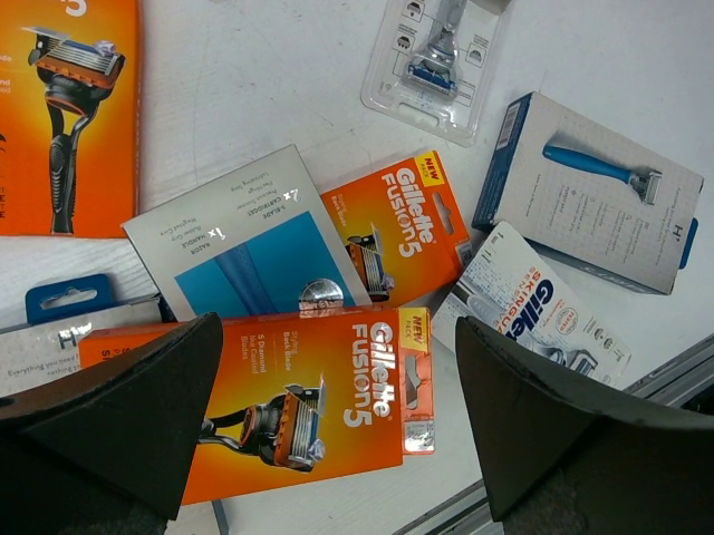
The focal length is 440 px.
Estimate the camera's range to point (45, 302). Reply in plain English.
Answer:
Roughly 280 millimeters from the viewpoint.
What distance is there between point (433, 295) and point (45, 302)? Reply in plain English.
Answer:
I get 273 millimeters.
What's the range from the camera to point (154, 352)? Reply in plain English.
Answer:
Depth: 104 millimeters.
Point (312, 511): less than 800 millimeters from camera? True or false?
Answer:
True
